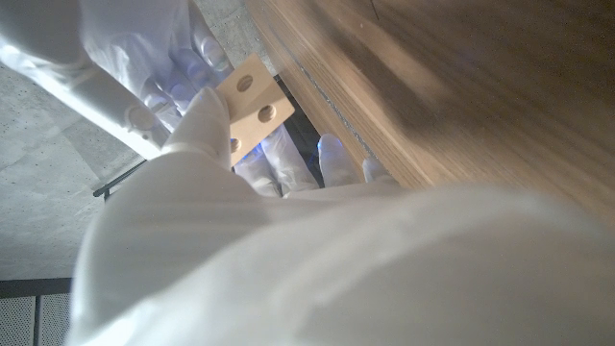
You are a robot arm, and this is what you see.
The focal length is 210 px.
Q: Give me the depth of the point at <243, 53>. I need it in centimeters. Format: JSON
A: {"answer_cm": 73.7}
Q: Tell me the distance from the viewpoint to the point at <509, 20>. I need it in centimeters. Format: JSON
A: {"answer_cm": 8.8}
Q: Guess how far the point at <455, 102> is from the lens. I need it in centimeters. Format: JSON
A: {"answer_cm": 13.3}
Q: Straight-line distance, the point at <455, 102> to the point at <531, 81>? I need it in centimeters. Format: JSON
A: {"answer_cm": 4.2}
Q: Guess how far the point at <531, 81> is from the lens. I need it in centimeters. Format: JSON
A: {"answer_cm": 9.1}
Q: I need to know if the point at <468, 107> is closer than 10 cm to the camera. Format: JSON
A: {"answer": false}
